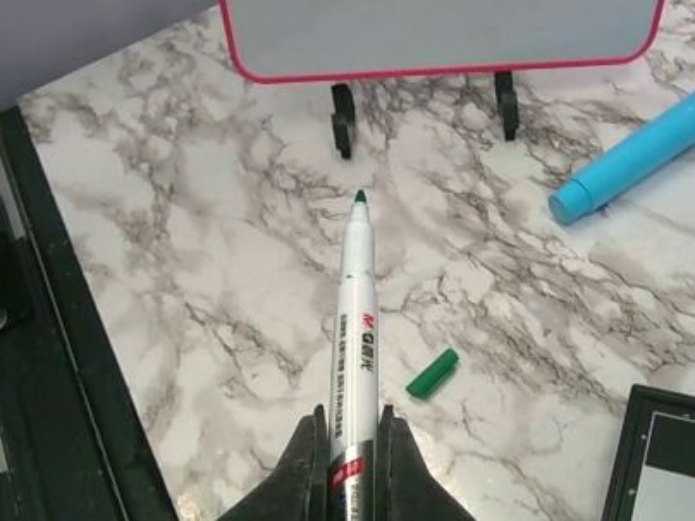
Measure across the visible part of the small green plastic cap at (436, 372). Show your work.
Real span ≈ 4.2 cm
Edges: (414, 395), (456, 353)
Span in the image = √((456 - 414)² + (395 - 353)²) = 59 px
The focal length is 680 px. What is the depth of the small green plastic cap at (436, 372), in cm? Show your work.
Distance from the camera = focal length × real span / span in the image = 680 × 4.2 / 59 = 48.4 cm
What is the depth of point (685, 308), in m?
0.458
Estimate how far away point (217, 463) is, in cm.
45.4
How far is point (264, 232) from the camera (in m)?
0.568
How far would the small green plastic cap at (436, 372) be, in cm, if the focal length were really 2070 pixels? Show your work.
Distance from the camera = focal length × real span / span in the image = 2070 × 4.2 / 59 = 147.4 cm
